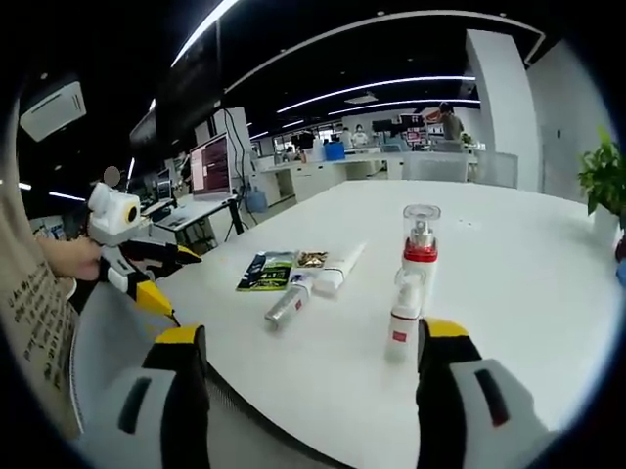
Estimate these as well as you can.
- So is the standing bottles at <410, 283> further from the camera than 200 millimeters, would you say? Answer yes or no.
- No.
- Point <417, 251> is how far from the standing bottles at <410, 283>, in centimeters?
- 4.1 centimeters.
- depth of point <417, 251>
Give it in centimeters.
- 18.4 centimeters.
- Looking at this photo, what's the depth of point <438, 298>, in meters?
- 0.268 meters.
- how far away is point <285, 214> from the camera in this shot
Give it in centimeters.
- 82.8 centimeters.
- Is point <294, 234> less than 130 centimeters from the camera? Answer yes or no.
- Yes.
